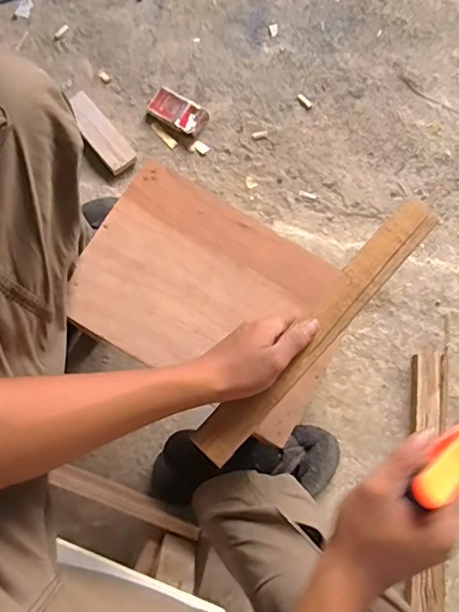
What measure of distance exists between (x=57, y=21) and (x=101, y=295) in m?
0.62

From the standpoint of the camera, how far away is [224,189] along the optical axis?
912 mm

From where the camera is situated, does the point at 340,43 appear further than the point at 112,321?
Yes

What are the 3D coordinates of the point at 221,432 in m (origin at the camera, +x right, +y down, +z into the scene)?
(-0.008, 0.121, 0.507)

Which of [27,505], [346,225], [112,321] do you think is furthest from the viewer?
[346,225]

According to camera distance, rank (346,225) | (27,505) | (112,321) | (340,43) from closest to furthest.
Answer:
1. (27,505)
2. (112,321)
3. (346,225)
4. (340,43)

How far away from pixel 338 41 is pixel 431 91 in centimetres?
19.8

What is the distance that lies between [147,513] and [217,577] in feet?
0.60

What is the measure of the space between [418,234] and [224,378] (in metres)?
0.25

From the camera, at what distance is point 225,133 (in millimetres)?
923

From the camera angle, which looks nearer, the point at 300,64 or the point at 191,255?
the point at 191,255

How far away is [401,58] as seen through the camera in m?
0.99

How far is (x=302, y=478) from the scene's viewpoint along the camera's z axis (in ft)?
2.54

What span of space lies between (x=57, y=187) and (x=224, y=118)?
590mm

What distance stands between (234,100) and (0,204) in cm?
67.1

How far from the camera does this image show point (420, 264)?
886mm

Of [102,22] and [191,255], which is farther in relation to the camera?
[102,22]

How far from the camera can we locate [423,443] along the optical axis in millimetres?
398

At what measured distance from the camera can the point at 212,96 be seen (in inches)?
36.49

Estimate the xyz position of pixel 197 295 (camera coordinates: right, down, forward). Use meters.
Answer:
(-0.038, -0.012, 0.630)

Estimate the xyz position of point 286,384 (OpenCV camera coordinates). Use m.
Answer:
(0.055, 0.076, 0.513)

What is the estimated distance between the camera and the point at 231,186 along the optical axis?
0.91 meters

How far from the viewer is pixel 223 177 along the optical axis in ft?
3.00
